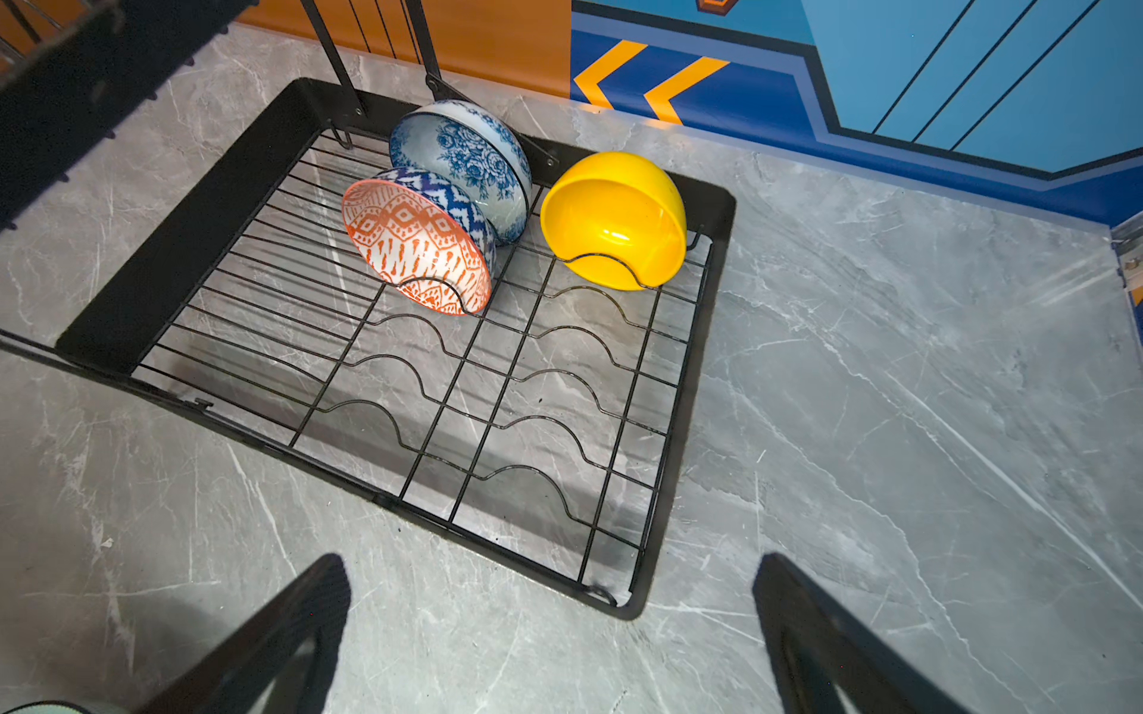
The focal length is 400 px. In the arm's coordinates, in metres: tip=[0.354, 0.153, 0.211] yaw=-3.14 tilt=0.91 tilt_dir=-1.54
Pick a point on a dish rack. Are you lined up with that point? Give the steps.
Dish rack: at (506, 422)
Where the gripper would land, going straight down: (562, 555)
Gap right in the picture ~ -0.043 m
Gap up in the picture ~ 0.087 m
Picture right, in the arm's axes = (cos(yaw), sin(yaw)) = (cos(-3.14), sin(-3.14)) = (-1.000, -0.002)
Picture up, in the arm's axes = (-sin(yaw), cos(yaw)) = (0.002, -1.000)
Move = gap right * picture right + gap up * picture up = -0.043 * (-1.000, -0.002) + 0.087 * (0.002, -1.000) = (0.043, -0.087) m
New position = tip + move = (0.354, 0.153) + (0.043, -0.087) = (0.397, 0.066) m
Distance to move = sqrt(0.043**2 + (-0.087)**2) = 0.097 m
Lined up (within 0.02 m)? 0.097 >= 0.02, so no
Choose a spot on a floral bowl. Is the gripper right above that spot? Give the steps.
Floral bowl: at (418, 229)
Where the gripper would land, going straight down: (562, 555)
Gap right in the picture ~ -0.117 m
Gap up in the picture ~ 0.230 m
Picture right, in the arm's axes = (cos(yaw), sin(yaw)) = (cos(-3.14), sin(-3.14)) = (-1.000, -0.002)
Picture up, in the arm's axes = (-sin(yaw), cos(yaw)) = (0.002, -1.000)
Move = gap right * picture right + gap up * picture up = -0.117 * (-1.000, -0.002) + 0.230 * (0.002, -1.000) = (0.117, -0.230) m
New position = tip + move = (0.354, 0.153) + (0.117, -0.230) = (0.471, -0.077) m
Distance to move = sqrt(0.117**2 + (-0.230)**2) = 0.258 m
Lined up (within 0.02 m)? 0.258 >= 0.02, so no
